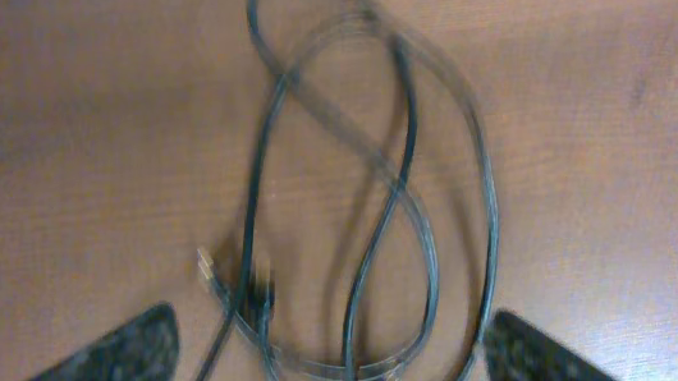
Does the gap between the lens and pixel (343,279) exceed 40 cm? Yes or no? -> No
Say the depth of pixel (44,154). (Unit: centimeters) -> Roughly 26.8 cm
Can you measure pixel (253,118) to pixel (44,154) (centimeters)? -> Roughly 13.8 cm
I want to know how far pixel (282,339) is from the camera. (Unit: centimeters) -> Roughly 25.0 cm
